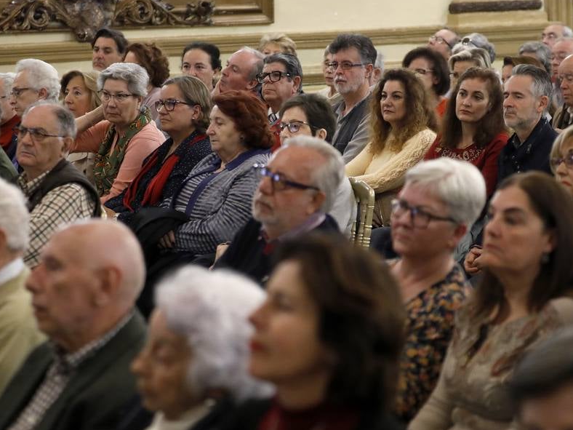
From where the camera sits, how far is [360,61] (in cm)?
662

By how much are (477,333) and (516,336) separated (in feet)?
0.41

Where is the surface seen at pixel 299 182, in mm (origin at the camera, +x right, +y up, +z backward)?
(37, 93, -3778)

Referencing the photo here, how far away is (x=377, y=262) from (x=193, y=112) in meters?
3.47

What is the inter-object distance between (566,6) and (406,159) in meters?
4.84

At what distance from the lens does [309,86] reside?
9.45 m

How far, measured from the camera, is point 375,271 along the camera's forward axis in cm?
216

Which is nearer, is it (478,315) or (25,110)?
(478,315)

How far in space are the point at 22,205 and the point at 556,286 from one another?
1.31m

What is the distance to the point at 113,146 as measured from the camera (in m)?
6.28

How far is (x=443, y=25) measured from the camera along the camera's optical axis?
380 inches

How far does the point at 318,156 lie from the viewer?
383 cm

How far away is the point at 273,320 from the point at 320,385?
0.43 ft

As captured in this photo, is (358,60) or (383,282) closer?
(383,282)

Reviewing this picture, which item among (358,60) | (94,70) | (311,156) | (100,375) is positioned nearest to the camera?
(100,375)

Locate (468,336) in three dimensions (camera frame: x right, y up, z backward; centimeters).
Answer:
(40, -27, -288)

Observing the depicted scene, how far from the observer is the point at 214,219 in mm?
4704

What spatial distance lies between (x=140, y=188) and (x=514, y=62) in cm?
269

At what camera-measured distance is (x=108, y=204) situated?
5767mm

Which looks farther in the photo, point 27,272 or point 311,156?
point 311,156

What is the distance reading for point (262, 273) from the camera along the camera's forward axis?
3.89m

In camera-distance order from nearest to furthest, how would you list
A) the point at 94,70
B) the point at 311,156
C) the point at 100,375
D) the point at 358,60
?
the point at 100,375
the point at 311,156
the point at 358,60
the point at 94,70

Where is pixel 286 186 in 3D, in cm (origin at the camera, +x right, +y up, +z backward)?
(0, 8, -379)
